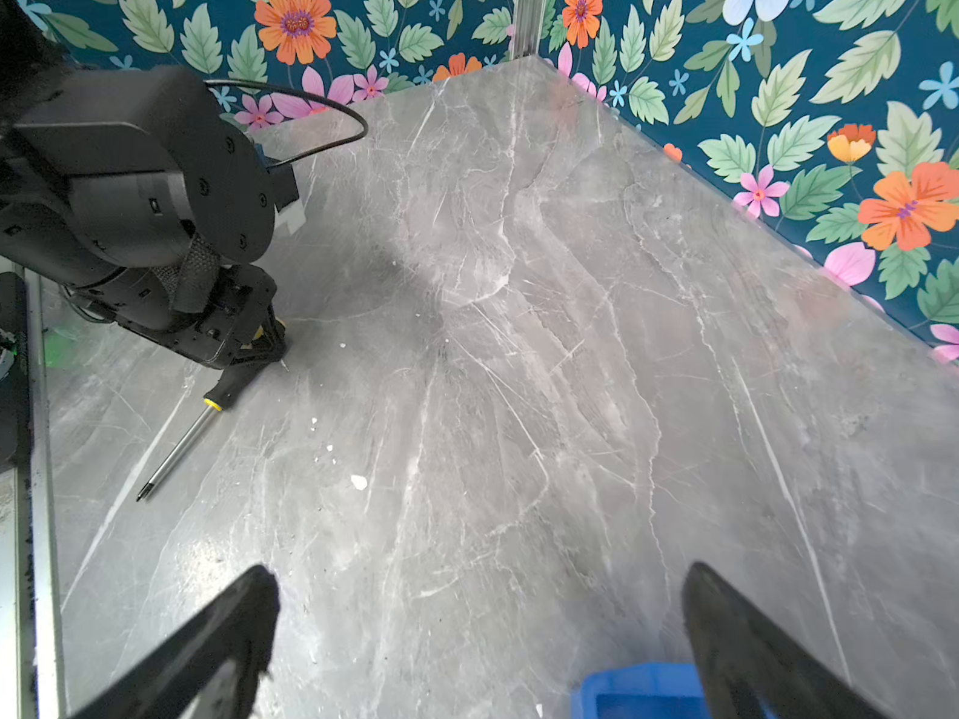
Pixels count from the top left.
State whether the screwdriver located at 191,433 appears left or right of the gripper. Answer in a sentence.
Relative to the gripper, the screwdriver located at 191,433 is on the left.

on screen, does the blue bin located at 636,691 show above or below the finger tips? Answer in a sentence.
The blue bin located at 636,691 appears below the finger tips in the picture.

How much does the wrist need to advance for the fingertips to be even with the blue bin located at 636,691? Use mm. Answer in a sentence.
Ignoring sideways offset, the blue bin located at 636,691 is ahead of the fingertips along the tool axis by 45 mm.

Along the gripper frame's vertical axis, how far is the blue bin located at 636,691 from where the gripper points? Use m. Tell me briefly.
The gripper should go 0.141 m down.

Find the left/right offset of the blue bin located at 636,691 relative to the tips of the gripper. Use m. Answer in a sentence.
Measured sideways from the fingers, the position of the blue bin located at 636,691 is 0.080 m right.

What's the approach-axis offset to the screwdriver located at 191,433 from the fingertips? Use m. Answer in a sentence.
The forward distance from the fingertips along the gripper's axis to the screwdriver located at 191,433 is 0.197 m.

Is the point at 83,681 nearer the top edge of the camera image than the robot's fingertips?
No.

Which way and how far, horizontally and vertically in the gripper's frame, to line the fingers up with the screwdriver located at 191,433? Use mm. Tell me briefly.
Move the gripper 218 mm left and 110 mm down.

